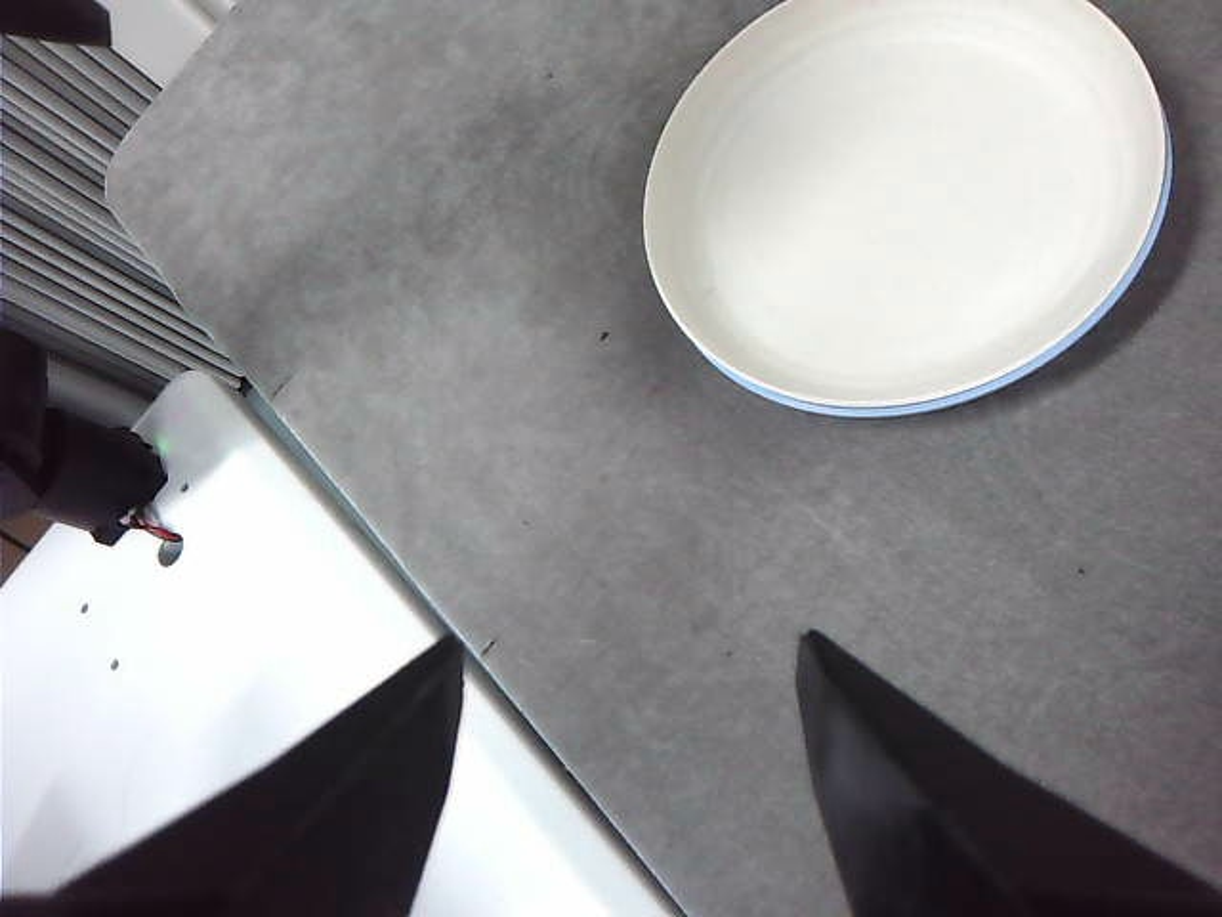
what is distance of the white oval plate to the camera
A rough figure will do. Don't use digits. Thirty-eight centimetres.
